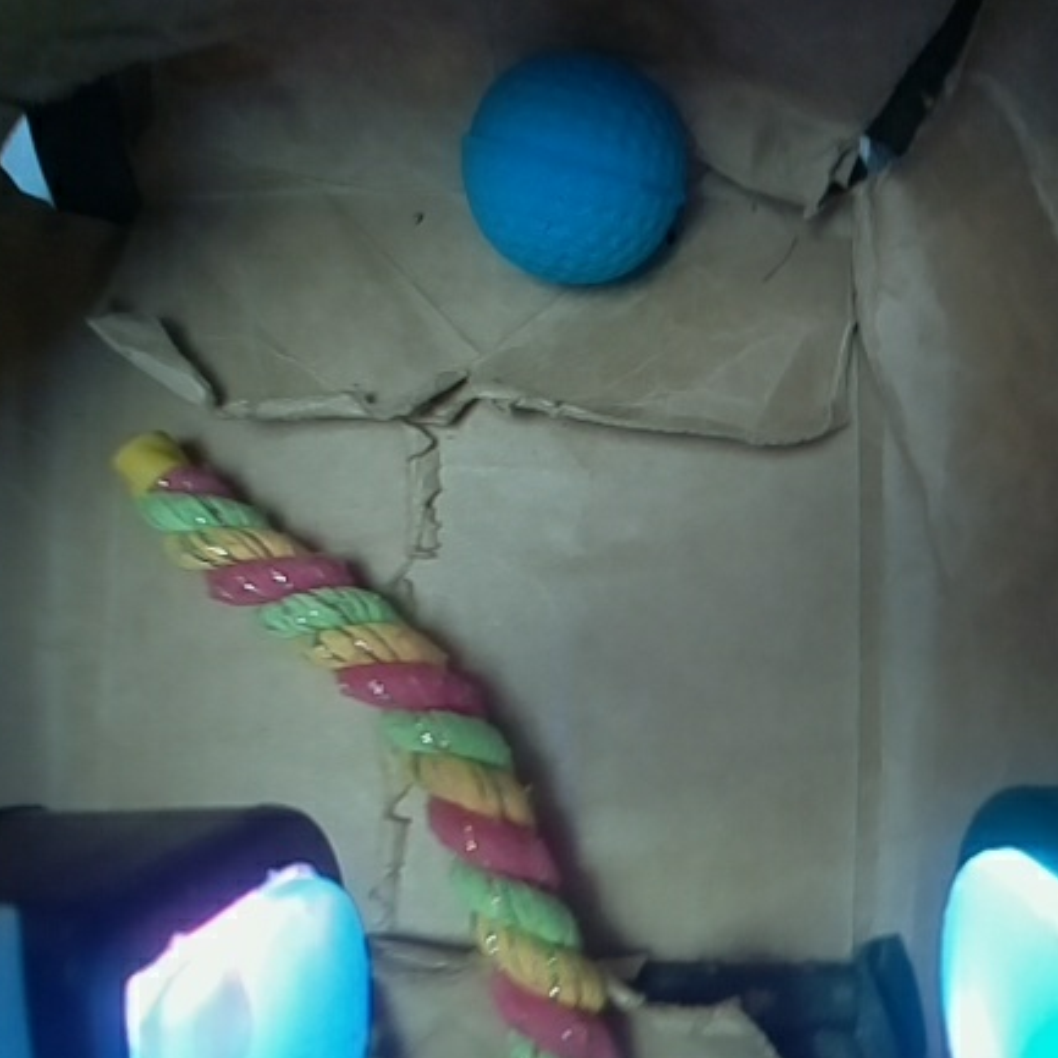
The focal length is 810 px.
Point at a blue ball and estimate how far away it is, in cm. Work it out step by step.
Pixel: (575, 169)
Edges: (474, 117), (677, 219)
Span in pixels = √((677 - 474)² + (219 - 117)²) = 227 px
Actual span ≈ 4.0 cm
Depth = focal length · actual span / span in pixels = 810 · 4.0 / 227 = 14.3 cm
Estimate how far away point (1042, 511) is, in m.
0.13
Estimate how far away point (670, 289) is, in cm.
16.0
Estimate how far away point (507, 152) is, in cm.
13.6
